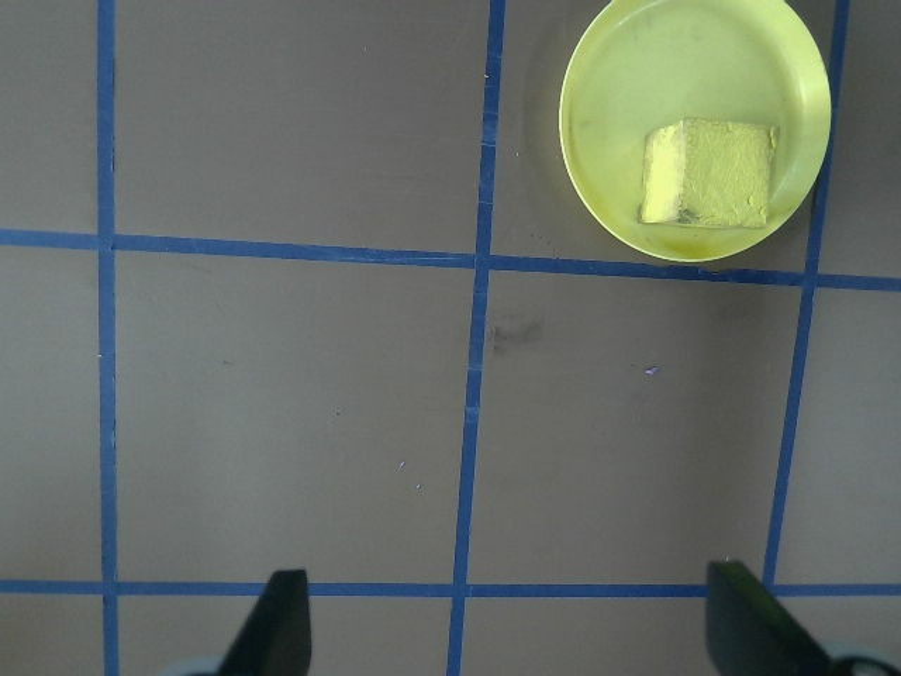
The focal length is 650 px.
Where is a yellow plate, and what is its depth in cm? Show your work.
Position in the image: (655, 62)
Endpoints: (561, 130), (828, 130)
Size in the image = 828 - 561 = 267 px
Real size: about 18.2 cm
Distance = focal length * real size / size in the image = 650 * 18.2 / 267 = 44.3 cm
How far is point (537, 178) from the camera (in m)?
0.437
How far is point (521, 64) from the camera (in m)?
0.425
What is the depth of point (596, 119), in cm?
43.2
